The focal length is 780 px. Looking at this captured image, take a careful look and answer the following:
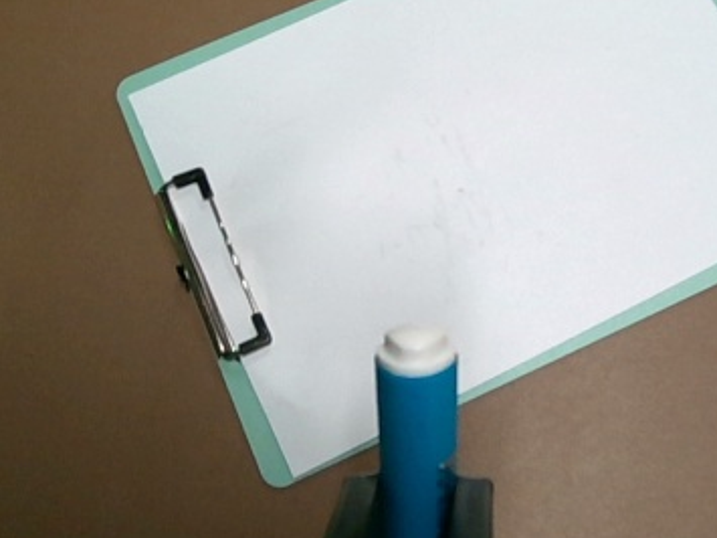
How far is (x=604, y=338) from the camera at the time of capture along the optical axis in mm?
364

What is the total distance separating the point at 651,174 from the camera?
0.38m

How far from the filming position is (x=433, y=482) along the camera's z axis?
6.17 inches

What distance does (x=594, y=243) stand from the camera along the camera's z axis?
372 millimetres

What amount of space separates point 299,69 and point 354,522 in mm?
306

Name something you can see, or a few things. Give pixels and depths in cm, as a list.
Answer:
- blue marker [415,524]: 15.9 cm

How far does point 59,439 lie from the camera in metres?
0.39

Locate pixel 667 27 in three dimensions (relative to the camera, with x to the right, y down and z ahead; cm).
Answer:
(16.2, -12.7, 38.9)

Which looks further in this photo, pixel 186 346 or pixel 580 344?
pixel 186 346

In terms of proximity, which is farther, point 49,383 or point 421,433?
point 49,383

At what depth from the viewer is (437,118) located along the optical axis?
0.39m

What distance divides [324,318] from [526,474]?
12.0 centimetres

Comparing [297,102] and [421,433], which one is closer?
[421,433]

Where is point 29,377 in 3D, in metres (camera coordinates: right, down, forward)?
(-0.154, 0.051, 0.398)

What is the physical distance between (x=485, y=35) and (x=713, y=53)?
0.394ft

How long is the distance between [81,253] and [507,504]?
239mm

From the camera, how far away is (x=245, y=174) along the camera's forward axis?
15.80 inches

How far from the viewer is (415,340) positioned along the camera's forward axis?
0.15m
